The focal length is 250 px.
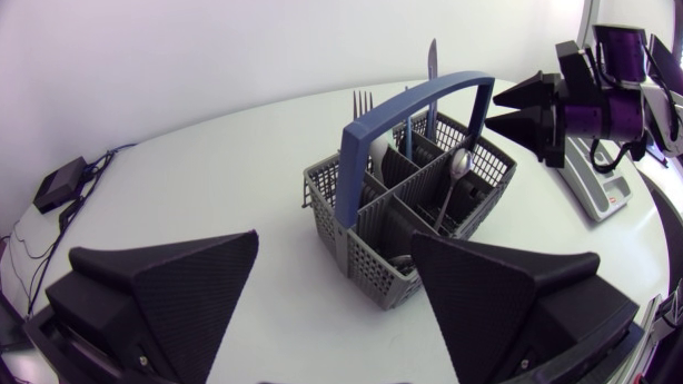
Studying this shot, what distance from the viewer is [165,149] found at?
48.2cm

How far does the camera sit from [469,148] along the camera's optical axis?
30.6 centimetres

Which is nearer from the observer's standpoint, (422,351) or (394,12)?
(422,351)

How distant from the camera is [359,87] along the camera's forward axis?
630 mm

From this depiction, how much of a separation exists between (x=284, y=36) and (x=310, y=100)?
6.81 inches

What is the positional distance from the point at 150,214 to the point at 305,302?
0.32 m

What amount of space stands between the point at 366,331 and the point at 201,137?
0.51 m

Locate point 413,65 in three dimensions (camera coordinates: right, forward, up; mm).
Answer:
(212, 646, 365)

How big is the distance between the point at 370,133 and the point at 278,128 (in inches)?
15.75

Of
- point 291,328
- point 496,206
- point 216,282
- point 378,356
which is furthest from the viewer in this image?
point 496,206

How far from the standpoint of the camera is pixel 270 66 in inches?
20.79

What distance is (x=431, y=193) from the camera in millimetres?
308

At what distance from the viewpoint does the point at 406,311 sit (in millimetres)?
269

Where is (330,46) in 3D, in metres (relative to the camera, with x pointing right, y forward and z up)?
(-0.024, 0.539, 0.352)

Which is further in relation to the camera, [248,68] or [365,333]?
[248,68]

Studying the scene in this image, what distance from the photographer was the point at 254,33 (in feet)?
1.49

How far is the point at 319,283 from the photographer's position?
0.30 metres

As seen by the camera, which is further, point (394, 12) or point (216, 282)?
point (394, 12)

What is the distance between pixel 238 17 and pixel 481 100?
1.630 feet

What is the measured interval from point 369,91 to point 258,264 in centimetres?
49.6

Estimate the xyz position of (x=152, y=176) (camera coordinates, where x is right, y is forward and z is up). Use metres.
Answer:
(-0.398, 0.424, 0.026)

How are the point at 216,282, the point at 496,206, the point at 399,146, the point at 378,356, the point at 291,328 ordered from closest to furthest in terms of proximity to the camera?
1. the point at 216,282
2. the point at 378,356
3. the point at 291,328
4. the point at 399,146
5. the point at 496,206

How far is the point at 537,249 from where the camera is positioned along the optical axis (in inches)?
11.84
